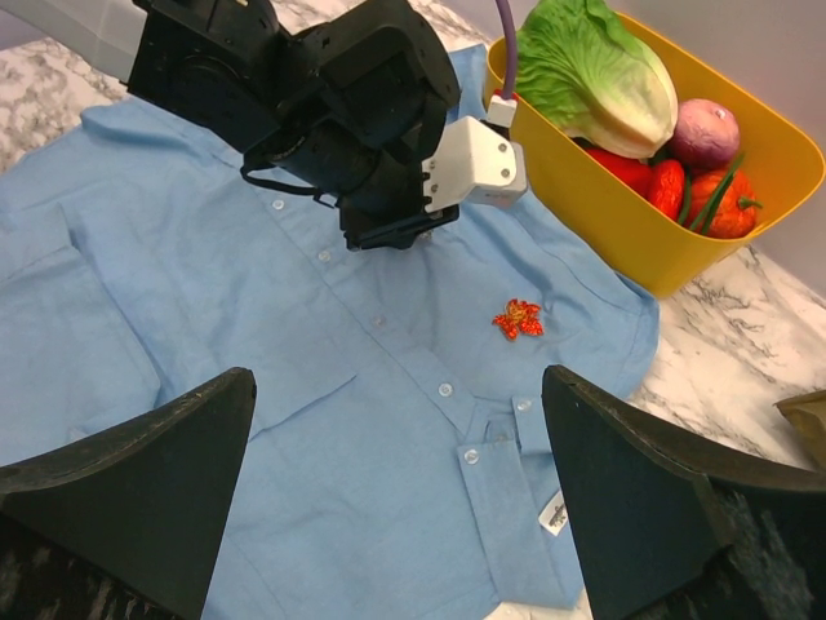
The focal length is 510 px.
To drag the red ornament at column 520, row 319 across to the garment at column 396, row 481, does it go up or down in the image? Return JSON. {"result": "down"}
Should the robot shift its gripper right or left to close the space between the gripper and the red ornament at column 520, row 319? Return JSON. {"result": "right"}
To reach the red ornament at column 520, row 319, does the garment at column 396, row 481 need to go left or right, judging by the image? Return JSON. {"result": "right"}
